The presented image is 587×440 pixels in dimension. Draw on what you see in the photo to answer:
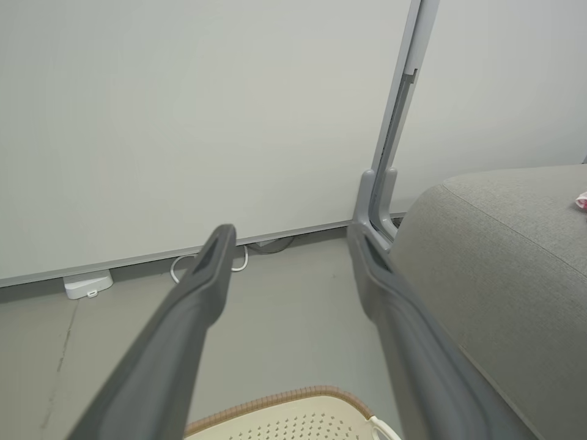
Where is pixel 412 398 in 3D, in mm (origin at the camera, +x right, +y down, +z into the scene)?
(21, 32, 53)

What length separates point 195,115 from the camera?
56.7cm

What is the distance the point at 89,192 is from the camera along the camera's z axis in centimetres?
57.1

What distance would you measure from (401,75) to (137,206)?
663 mm

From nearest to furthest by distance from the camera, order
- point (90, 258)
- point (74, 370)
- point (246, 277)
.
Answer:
point (74, 370)
point (90, 258)
point (246, 277)

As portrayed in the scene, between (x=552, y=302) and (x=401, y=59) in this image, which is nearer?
(x=552, y=302)

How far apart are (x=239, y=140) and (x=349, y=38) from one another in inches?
12.15

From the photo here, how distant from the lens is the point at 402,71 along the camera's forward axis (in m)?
0.684

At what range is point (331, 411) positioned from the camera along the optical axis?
39.7 centimetres

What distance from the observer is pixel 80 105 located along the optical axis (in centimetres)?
48.9

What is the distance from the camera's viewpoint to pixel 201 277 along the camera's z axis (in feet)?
0.263

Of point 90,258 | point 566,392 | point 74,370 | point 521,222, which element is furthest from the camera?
point 90,258

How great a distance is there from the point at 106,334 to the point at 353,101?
0.722 metres

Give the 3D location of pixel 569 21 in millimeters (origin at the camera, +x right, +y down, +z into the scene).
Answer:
(776, -560, 755)

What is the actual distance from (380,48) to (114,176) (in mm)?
611

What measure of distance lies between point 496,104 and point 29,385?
4.173ft

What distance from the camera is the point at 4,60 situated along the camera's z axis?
0.421 meters

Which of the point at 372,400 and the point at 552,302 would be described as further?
the point at 372,400

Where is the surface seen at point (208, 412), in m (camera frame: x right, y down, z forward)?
(-0.140, 0.319, 0.499)

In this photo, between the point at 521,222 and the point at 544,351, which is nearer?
the point at 544,351

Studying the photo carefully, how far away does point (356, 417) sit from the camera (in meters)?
0.376

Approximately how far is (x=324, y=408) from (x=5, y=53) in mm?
681

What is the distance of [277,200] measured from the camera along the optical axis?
29.42 inches
